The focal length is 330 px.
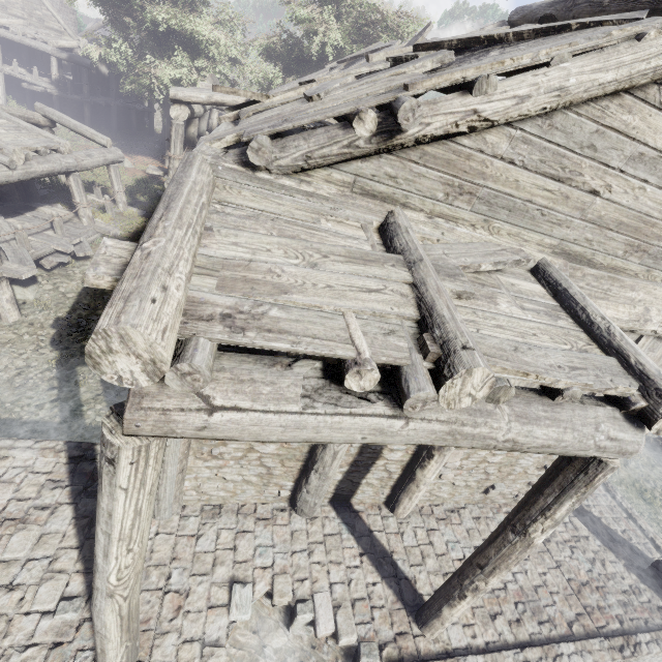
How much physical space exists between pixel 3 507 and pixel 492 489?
9386 millimetres

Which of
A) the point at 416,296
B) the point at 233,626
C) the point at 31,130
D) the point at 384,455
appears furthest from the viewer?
the point at 31,130

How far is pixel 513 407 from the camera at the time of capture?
2.79 m

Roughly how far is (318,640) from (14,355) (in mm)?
9927

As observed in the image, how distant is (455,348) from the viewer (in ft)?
7.96

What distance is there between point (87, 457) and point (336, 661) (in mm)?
5631

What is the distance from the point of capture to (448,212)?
4.02m

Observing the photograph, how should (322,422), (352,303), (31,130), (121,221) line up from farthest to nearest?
(121,221), (31,130), (352,303), (322,422)

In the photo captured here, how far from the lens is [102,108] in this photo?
27.8 metres

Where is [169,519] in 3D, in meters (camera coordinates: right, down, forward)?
(-2.87, 3.35, 5.87)

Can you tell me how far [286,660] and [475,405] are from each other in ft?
19.5

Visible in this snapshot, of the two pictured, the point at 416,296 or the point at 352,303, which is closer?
the point at 352,303

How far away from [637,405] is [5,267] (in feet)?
43.0

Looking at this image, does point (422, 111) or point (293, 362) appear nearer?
point (293, 362)

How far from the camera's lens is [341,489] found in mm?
6809

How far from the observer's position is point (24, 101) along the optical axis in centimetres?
2678

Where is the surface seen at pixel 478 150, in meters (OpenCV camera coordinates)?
(1.59, -1.95, 3.58)

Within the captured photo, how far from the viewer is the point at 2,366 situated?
335 inches

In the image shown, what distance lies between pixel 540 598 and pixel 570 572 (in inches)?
50.0

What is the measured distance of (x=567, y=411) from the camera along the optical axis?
2969 mm

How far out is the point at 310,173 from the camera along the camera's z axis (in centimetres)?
355

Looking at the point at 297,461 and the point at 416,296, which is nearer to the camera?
the point at 416,296

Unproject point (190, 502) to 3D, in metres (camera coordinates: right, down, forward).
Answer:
(-2.61, 3.18, 6.16)
